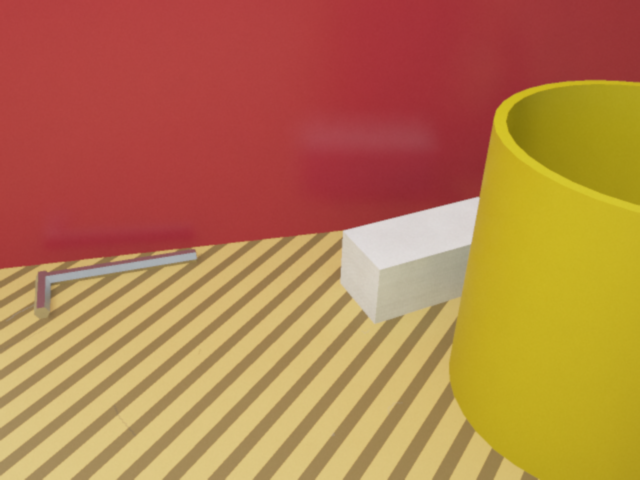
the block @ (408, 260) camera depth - 8.5 inches.
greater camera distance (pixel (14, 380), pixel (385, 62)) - Pixel (385, 62).
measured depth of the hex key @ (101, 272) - 9.5 inches.
